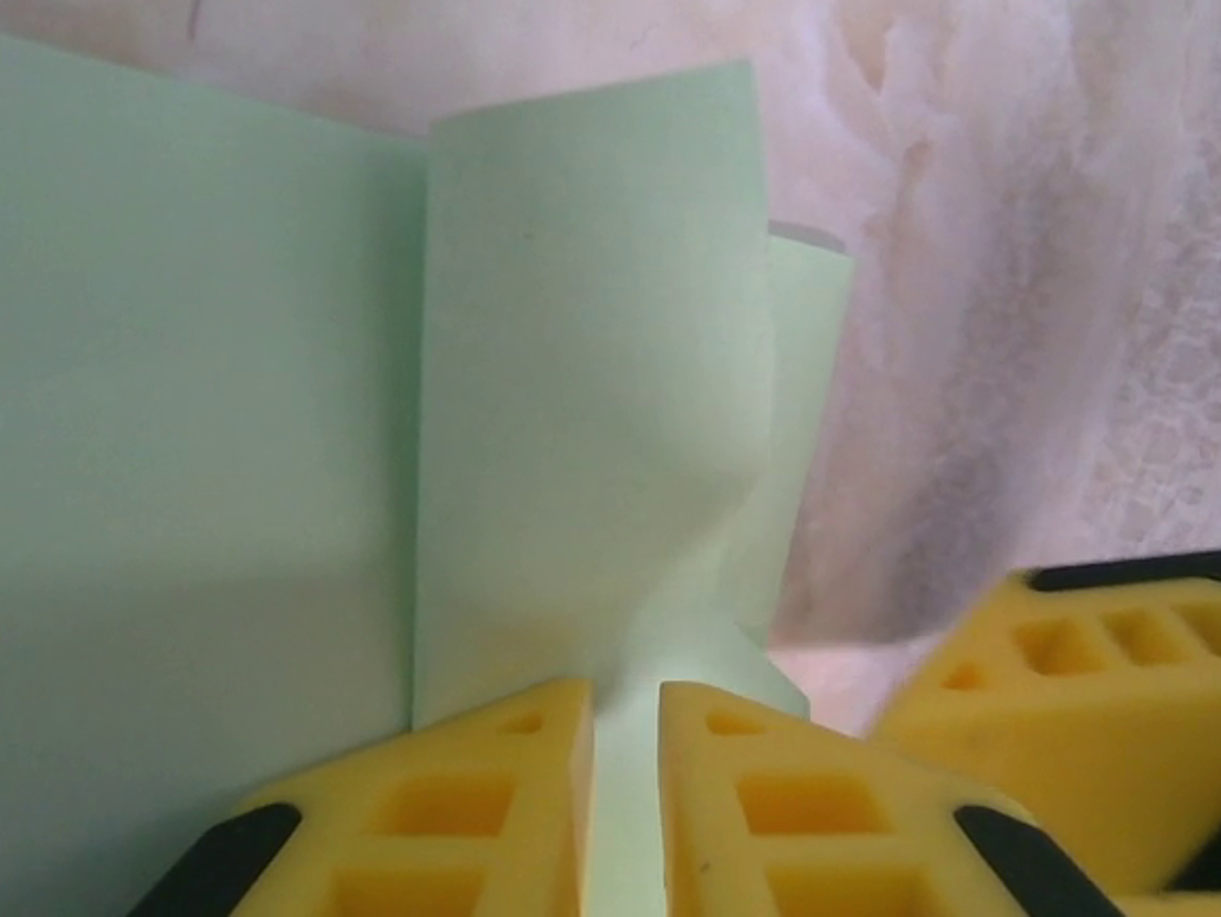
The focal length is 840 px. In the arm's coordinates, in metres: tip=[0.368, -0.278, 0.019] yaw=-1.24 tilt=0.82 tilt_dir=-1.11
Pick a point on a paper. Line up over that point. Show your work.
Paper: pixel (590, 407)
Spot straight below the gripper: (612, 710)
Offset right in the image ~ -0.007 m
Offset up in the image ~ 0.039 m
Image right, in the arm's axes = (cos(yaw), sin(yaw)) = (cos(-1.24), sin(-1.24)) = (0.325, -0.946)
Image up, in the arm's axes = (-sin(yaw), cos(yaw)) = (0.946, 0.325)
Move = offset right * image right + offset up * image up = -0.007 * (0.325, -0.946) + 0.039 * (0.946, 0.325) = (0.035, 0.019) m
New position = tip + move = (0.368, -0.278) + (0.035, 0.019) = (0.403, -0.259) m
Length of the move = sqrt(0.035**2 + 0.019**2) = 0.040 m
Already lined up (within 0.02 m)? 0.040 >= 0.02, so no
